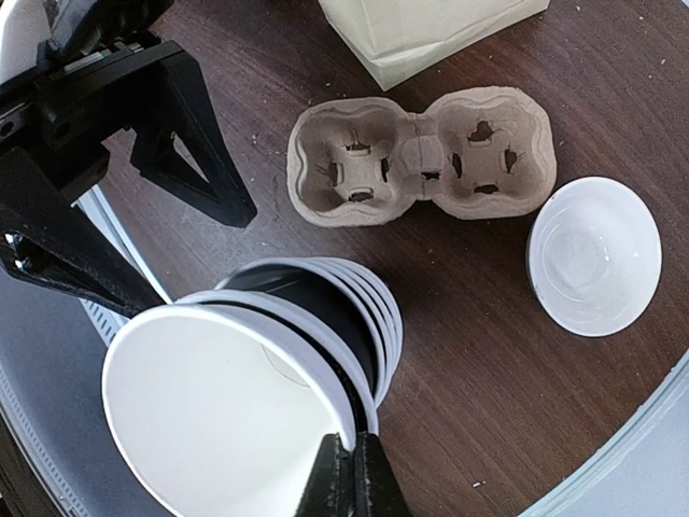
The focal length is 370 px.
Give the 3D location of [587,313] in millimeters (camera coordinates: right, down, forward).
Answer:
(182, 45, 238)

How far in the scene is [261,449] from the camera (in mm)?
130

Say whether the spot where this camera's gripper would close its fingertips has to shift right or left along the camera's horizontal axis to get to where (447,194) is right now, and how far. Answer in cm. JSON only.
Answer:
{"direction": "right", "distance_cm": 7.4}

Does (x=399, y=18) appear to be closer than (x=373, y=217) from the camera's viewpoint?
Yes

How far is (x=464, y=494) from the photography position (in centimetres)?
29.7

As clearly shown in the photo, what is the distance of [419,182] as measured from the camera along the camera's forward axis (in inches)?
10.90

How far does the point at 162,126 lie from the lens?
5.53 inches

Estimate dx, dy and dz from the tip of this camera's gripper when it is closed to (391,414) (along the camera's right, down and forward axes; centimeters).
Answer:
(3.6, 9.1, 22.1)

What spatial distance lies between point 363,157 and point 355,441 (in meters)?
0.27

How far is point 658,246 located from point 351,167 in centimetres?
27.0

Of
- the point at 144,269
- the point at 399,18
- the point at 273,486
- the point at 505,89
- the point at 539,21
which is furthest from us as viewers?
the point at 144,269

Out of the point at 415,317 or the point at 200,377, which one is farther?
the point at 415,317

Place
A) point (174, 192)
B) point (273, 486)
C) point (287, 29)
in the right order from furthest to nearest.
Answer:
point (287, 29)
point (174, 192)
point (273, 486)

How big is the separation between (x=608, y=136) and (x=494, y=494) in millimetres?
367

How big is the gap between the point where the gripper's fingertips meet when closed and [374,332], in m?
0.06

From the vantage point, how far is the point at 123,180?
382 millimetres

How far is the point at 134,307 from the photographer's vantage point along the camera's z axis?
0.11m

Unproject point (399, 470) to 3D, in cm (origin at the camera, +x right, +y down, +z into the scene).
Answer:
(4.8, 20.7, 31.0)

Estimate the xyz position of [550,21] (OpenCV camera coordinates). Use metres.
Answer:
(0.209, -0.245, 0.287)

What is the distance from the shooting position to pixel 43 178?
79 mm

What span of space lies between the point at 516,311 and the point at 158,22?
558mm

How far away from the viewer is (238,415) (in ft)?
0.44

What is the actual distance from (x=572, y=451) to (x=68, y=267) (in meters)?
0.41

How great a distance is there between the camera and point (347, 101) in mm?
282

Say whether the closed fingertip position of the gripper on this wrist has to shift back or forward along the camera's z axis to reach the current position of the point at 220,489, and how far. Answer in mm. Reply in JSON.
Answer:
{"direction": "forward", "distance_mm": 19}

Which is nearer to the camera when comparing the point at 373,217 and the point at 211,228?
the point at 373,217

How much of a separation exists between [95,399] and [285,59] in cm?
48.9
